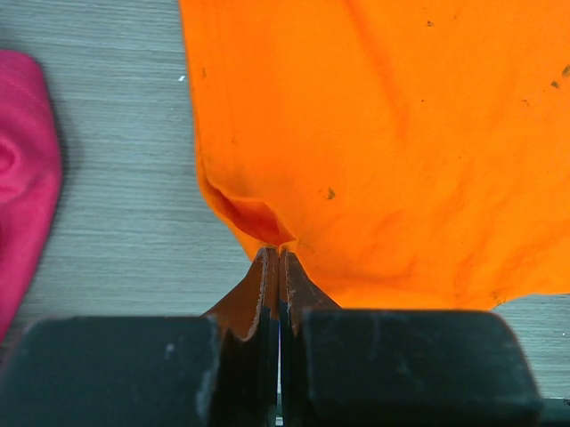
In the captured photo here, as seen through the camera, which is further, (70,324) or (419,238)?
(419,238)

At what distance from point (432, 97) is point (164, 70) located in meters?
0.16

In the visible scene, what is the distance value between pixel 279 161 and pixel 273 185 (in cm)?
1.5

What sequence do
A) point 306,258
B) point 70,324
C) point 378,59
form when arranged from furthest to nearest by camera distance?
point 306,258
point 378,59
point 70,324

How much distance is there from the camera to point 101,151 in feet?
0.69

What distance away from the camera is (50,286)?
0.752 feet

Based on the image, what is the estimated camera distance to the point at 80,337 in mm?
33

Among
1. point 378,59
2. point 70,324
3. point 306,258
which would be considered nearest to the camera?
point 70,324

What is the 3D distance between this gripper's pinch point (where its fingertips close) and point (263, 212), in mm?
70

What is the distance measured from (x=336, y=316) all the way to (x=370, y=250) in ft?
0.67

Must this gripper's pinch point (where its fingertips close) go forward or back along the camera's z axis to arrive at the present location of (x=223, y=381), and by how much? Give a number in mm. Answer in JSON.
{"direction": "back", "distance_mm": 112}

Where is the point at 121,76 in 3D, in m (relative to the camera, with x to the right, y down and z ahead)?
(-0.096, -0.081, 0.202)

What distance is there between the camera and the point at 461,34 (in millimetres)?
204

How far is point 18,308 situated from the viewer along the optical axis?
8.94 inches

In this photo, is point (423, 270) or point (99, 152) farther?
point (423, 270)

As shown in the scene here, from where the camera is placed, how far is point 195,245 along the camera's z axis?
0.749 ft

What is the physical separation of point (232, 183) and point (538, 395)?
196 mm

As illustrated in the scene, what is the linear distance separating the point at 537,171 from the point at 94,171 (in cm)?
28.3

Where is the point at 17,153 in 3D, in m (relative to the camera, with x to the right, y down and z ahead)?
(-0.135, -0.031, 0.174)

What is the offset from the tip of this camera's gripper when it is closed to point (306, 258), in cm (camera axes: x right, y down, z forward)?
(1.7, 1.0, 8.1)

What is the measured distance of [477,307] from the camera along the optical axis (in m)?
0.24

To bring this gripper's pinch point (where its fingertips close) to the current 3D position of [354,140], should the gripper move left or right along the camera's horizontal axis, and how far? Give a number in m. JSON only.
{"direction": "right", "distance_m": 0.046}

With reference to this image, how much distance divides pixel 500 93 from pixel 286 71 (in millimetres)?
133

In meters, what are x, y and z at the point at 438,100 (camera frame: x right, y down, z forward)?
(0.094, -0.071, 0.213)

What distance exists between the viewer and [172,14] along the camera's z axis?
196 mm

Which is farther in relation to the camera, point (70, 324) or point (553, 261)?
point (553, 261)

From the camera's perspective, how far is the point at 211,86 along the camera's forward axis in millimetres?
203
